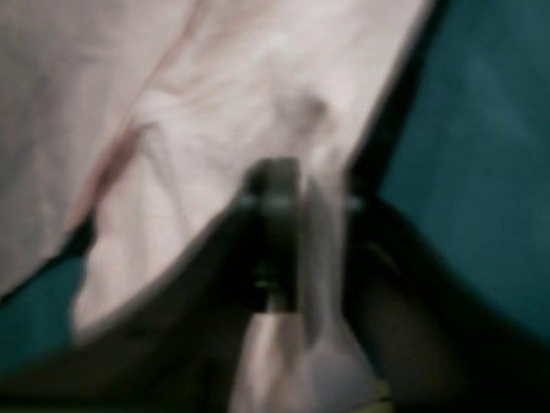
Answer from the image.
Question: What depth does the camera see the spot at pixel (458,25) at?
Answer: Roughly 4.5 inches

Question: Looking at this photo, what's the depth of the spot at pixel (528,26)?
Answer: Roughly 4.1 inches

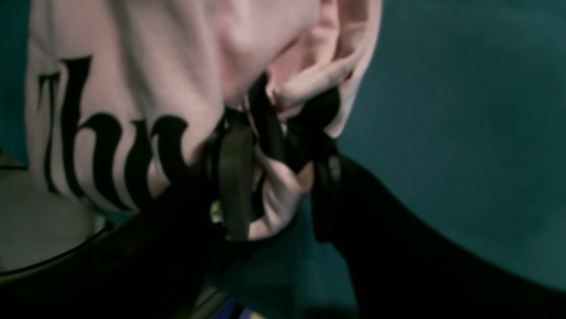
Question: What depth does the camera see the spot at pixel (455,136) at?
Answer: Roughly 4.3 inches

Question: Looking at this photo, what's the depth of the spot at pixel (367,160)?
Answer: Roughly 4.7 inches

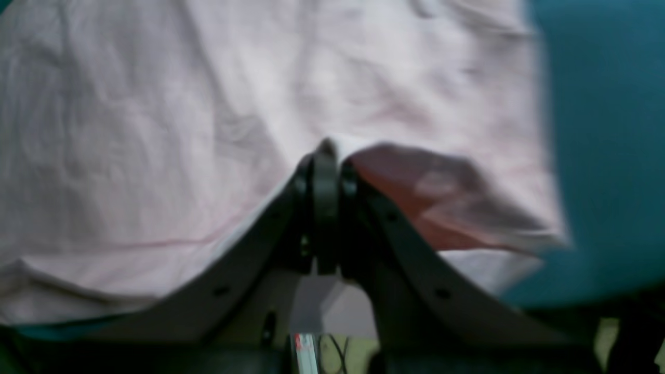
Question: What depth does the camera see the spot at pixel (45,129) at?
Answer: Roughly 10.6 inches

Question: Looking at this photo, what's the depth of the spot at pixel (78,37)?
Answer: Roughly 10.7 inches

